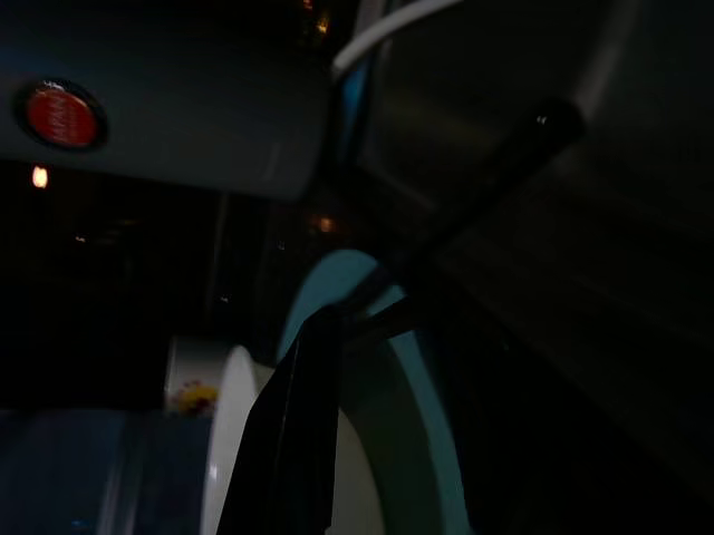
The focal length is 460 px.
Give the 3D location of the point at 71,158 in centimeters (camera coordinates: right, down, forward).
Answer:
(-17.7, -6.5, 28.4)

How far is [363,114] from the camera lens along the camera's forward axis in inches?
12.45

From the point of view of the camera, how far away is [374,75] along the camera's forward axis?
30.8 centimetres

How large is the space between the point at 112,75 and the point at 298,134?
0.116 metres

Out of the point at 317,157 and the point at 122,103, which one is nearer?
the point at 122,103

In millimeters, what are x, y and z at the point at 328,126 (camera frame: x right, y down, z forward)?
(-21, -99, 330)

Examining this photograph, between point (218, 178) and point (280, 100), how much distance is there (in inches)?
2.70

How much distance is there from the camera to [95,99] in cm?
27.2

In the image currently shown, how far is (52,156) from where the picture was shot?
0.918ft

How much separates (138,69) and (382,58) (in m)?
0.152

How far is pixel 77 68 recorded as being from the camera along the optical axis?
0.267 metres

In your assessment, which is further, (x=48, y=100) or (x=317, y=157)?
(x=317, y=157)

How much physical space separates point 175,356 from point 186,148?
0.265m

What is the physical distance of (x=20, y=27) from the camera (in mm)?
261

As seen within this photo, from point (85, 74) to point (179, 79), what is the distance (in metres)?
0.051

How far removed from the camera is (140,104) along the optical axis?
28.1 cm

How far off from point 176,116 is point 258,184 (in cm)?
6.8

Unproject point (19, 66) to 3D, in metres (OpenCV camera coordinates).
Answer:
(-0.189, -0.110, 0.258)

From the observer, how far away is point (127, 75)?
0.277 metres

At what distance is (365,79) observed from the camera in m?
0.315
